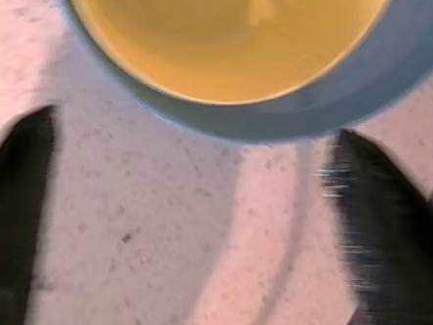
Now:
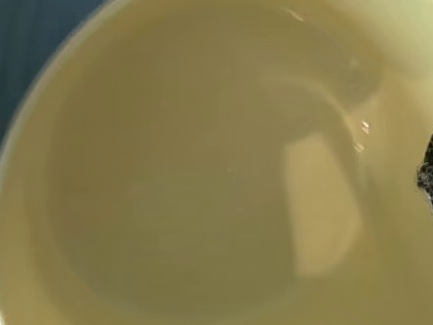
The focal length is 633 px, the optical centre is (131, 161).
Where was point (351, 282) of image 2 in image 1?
[281, 10]
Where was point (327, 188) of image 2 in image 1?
out of view
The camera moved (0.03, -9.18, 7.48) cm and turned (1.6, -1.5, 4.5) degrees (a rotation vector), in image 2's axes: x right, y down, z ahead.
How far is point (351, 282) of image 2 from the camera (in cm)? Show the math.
Same point in image 1: (281, 10)
Lens distortion: small
Without the rotation = (281, 10) rotated by (-1.6, 1.5, -4.5) degrees = (286, 16)
Parallax in y = 16 - 282 = -266 px
Pixels from centre = 16 - 161 = -145 px
Depth = (focal length * move down - pixels from centre * move ahead) / parallax = (633 * (-9.18) - (-145) * 7.48) / (-266) = (-5810.94 - (-1084.6)) / (-266) = -4726.34 / (-266) = 17.8 cm
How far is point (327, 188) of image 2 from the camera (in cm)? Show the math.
Same point in image 1: out of view, so can't triangulate
Estimated depth ≈ 17.6 cm
